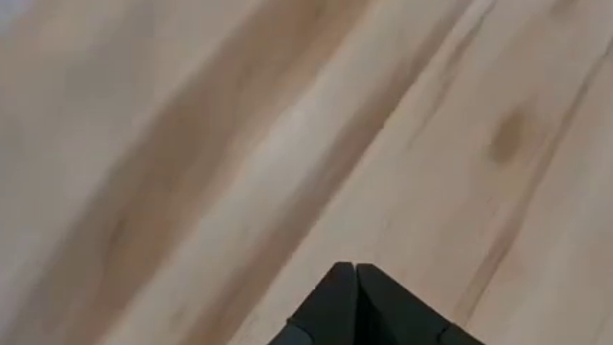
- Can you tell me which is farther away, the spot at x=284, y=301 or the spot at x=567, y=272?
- The spot at x=567, y=272
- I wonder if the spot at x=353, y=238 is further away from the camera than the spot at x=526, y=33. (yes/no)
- No
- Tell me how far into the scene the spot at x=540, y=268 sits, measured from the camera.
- Around 263 mm
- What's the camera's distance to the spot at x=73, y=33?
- Around 214 mm
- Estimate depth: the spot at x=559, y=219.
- Around 273 mm
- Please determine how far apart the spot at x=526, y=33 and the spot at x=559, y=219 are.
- Around 117 mm
